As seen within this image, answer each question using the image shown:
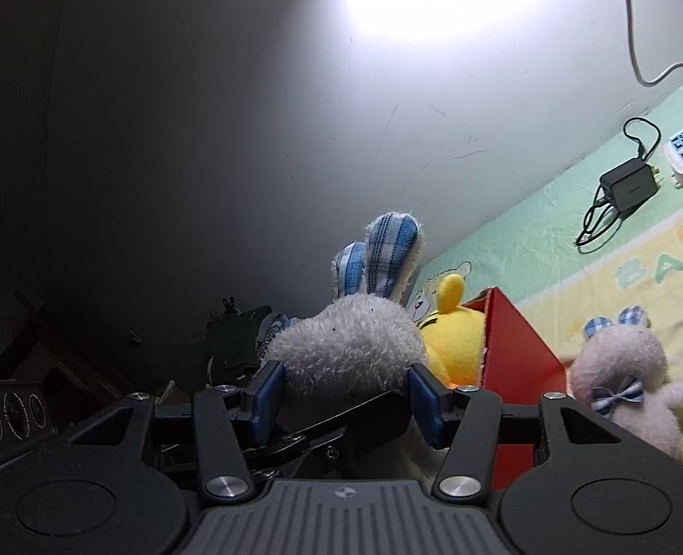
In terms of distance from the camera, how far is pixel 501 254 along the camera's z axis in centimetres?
60.0

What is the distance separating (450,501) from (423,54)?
66.1 centimetres

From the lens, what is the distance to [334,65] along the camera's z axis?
0.635 m

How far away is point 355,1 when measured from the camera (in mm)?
543

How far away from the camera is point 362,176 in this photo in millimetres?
766

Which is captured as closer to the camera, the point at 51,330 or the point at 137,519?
the point at 137,519

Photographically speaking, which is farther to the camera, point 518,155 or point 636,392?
point 518,155

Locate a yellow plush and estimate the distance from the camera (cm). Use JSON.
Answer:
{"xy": [452, 348], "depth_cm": 26.2}

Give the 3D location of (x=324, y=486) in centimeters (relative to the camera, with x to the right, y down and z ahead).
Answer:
(-0.3, 3.3, 5.6)

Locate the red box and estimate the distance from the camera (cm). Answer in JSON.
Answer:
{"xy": [515, 348], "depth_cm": 28.6}

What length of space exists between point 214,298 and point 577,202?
107.3 cm

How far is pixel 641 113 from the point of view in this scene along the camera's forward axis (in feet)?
1.537

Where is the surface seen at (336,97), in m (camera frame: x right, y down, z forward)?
(-0.010, -0.328, 0.675)

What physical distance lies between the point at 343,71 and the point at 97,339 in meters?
2.215

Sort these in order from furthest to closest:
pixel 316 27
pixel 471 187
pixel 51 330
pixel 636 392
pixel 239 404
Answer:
1. pixel 51 330
2. pixel 471 187
3. pixel 316 27
4. pixel 636 392
5. pixel 239 404

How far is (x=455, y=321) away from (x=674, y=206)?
1.013 ft

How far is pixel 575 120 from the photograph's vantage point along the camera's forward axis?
0.533 meters

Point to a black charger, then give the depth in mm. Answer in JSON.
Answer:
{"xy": [628, 183], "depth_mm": 367}

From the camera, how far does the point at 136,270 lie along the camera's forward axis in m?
1.340

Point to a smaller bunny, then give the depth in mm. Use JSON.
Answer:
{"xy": [622, 375], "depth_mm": 216}

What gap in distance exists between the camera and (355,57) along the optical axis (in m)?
0.612
